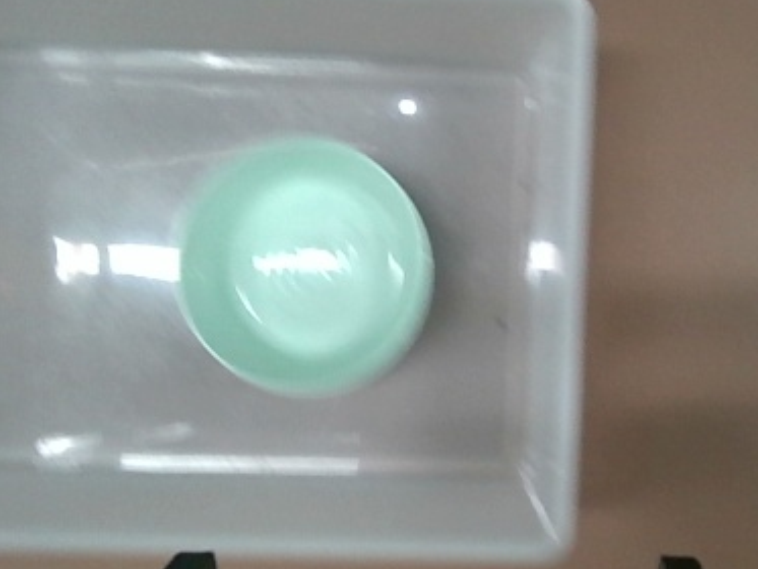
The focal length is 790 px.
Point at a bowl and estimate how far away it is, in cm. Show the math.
Position in the image: (307, 267)
Endpoints: (305, 137), (305, 397)
Size in the image = 397 - 137 = 260 px
Real size: about 13.3 cm
Distance from the camera = focal length * real size / size in the image = 790 * 13.3 / 260 = 40.4 cm
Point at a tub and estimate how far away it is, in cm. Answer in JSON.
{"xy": [559, 281], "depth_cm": 34.4}
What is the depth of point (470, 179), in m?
0.417
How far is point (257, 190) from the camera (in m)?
0.408
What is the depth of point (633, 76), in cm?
41.9
